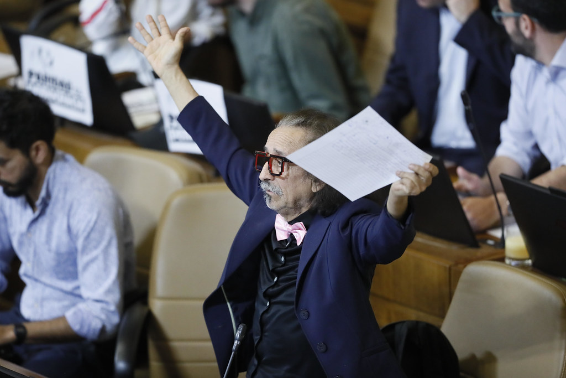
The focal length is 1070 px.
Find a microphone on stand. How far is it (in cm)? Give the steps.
Position in the image: (484, 159)
Opposite edges: (464, 90), (504, 246)
Span in the image = sqrt((504 - 464)^2 + (246 - 90)^2) = 161 px
Actual span: about 44.8 cm
Distance from the camera = focal length * actual span / span in the image = 1070 * 44.8 / 161 = 297.7 cm
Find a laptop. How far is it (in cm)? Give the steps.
Position in the image: (443, 211)
Opposite edges: (431, 161), (458, 242)
Span in the image = sqrt((458 - 431)^2 + (242 - 161)^2) = 85 px
Actual span: about 25.1 cm
Distance from the camera = focal length * actual span / span in the image = 1070 * 25.1 / 85 = 316.0 cm
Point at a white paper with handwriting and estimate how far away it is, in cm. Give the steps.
Position in the image: (359, 155)
Opposite edges: (290, 160), (429, 155)
Span in the image = sqrt((429 - 290)^2 + (160 - 155)^2) = 139 px
Actual span: about 31.4 cm
Distance from the camera = focal length * actual span / span in the image = 1070 * 31.4 / 139 = 241.7 cm
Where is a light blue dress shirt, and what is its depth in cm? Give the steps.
Position in the image: (450, 88)
Opposite edges: (446, 8), (451, 147)
Span in the image = sqrt((451 - 446)^2 + (147 - 8)^2) = 139 px
Actual span: about 51.2 cm
Distance from the camera = focal length * actual span / span in the image = 1070 * 51.2 / 139 = 394.1 cm
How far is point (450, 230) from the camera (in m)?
3.156
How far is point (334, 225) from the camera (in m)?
2.556
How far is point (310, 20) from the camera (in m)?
4.458
